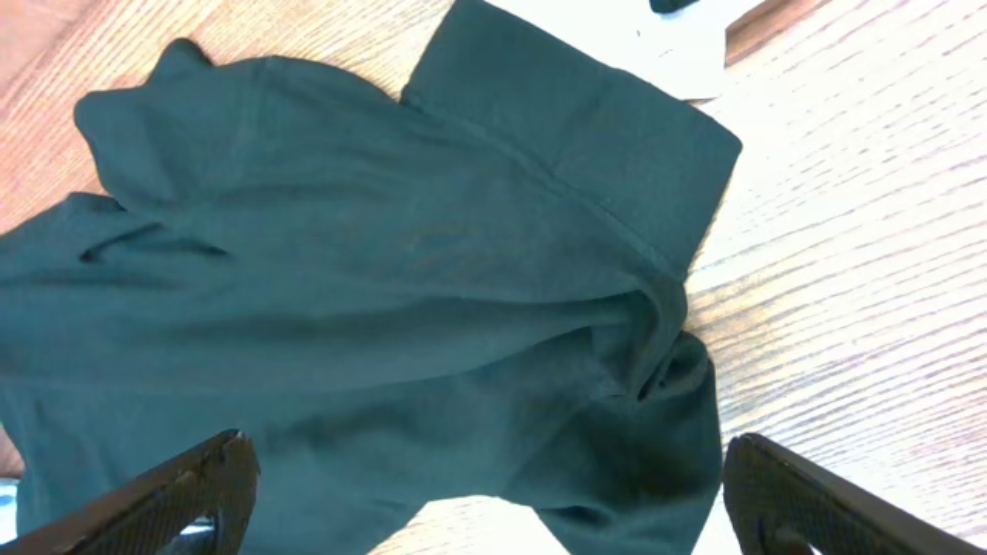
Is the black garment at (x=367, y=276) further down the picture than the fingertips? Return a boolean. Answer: False.
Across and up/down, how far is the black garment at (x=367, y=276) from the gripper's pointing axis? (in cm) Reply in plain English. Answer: It's 7.5 centimeters left and 5.6 centimeters down.
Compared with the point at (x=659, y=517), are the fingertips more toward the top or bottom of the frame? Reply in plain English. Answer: The fingertips are closer to the top edge than the point at (x=659, y=517).
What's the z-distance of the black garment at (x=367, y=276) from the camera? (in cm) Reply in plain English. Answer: Roughly 30.3 centimeters from the viewpoint.
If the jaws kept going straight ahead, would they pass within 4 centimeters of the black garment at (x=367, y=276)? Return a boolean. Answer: False
